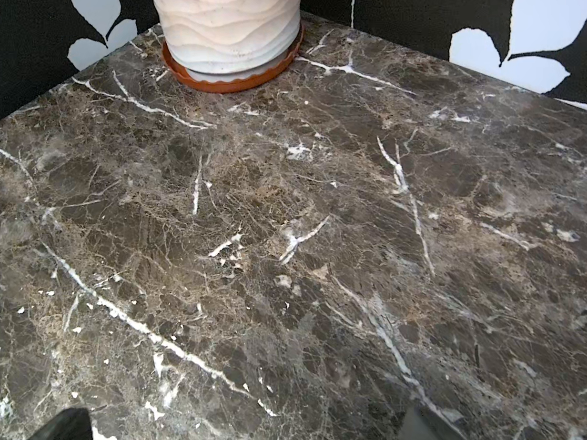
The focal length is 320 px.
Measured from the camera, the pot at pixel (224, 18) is 37 cm away.
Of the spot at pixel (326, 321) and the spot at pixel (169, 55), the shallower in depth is the spot at pixel (326, 321).
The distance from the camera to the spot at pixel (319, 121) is 42 cm.
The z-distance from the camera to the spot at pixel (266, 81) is 47 cm.
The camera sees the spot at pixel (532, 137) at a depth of 40 cm.
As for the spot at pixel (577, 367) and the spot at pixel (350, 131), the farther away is the spot at pixel (350, 131).
